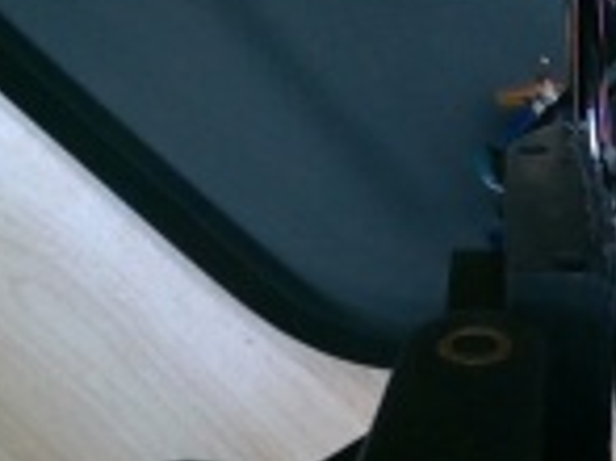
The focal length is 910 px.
Question: I wonder if pixel column 199, row 52 is further away from the camera than pixel column 530, row 274.
[a] No [b] Yes
Answer: b

Question: Now determine: pixel column 408, row 429 or pixel column 190, row 182, which is farther from the camera?
[a] pixel column 190, row 182 [b] pixel column 408, row 429
Answer: a

Question: Let me know whether pixel column 446, row 337 is farther from the camera than 4 centimeters.
[a] Yes [b] No
Answer: a

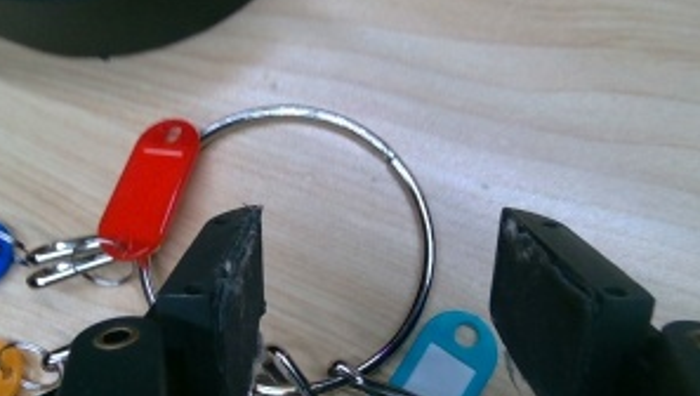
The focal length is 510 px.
Question: I wonder if pixel column 399, row 225 is further away from the camera than pixel column 675, row 354.
[a] Yes [b] No
Answer: a

Question: Now determine: pixel column 300, row 260 or pixel column 604, row 338, which is farther from the camera?
[a] pixel column 604, row 338 [b] pixel column 300, row 260
Answer: b

Question: Let me know whether pixel column 437, row 173 is farther from the camera than 8 centimeters.
[a] No [b] Yes
Answer: b

